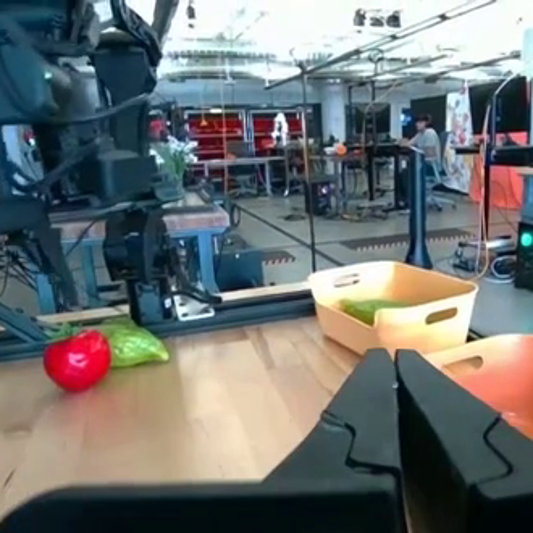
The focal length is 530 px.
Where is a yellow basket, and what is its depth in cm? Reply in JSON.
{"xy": [425, 328], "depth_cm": 57.5}
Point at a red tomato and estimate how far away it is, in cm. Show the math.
Location: (76, 357)
Endpoints: (69, 338), (89, 388)
Size in the image = sqrt((89 - 69)**2 + (388 - 338)**2) = 54 px
Physical size ~ 5.8 cm
Depth = focal length * physical size / size in the image = 530 * 5.8 / 54 = 56.9 cm
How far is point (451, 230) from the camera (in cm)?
517.7
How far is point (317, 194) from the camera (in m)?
5.402
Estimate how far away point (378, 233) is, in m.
4.969
